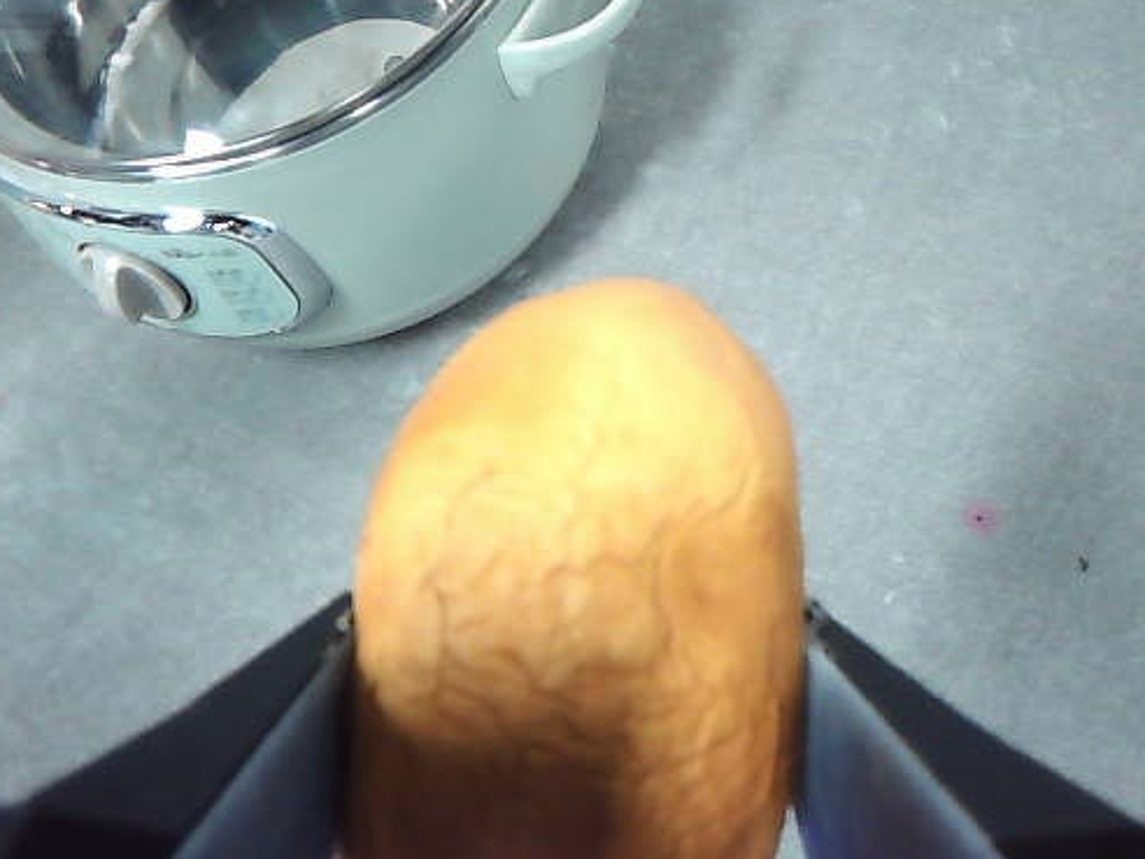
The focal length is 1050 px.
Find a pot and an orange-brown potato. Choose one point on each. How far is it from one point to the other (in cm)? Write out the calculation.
Pot: pixel (280, 98), depth ≈ 48.3 cm
Orange-brown potato: pixel (580, 676), depth ≈ 9.4 cm
Gap across the image ≈ 21.9 cm
Depth gap = 48.3 - 9.4 = 38.9 cm
Straight-line distance = √(gap across the image² + depth gap²) = √(21.9² + 38.9²) = 44.6 cm
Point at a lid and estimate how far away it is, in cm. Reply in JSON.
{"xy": [145, 24], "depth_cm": 44.7}
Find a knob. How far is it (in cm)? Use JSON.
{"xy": [136, 289], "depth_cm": 37.2}
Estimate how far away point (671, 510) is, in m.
0.099
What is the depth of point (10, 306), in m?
0.481
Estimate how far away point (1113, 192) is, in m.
0.424
